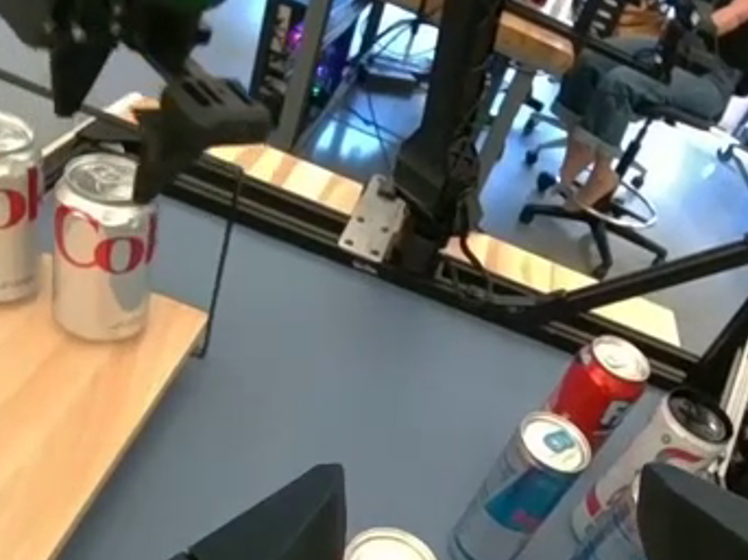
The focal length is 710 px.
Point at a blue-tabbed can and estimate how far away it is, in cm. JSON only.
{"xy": [544, 460], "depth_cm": 47.0}
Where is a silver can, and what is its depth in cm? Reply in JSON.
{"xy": [103, 223], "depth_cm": 46.8}
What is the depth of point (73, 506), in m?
0.425
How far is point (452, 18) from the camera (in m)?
0.588
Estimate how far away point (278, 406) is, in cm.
60.4
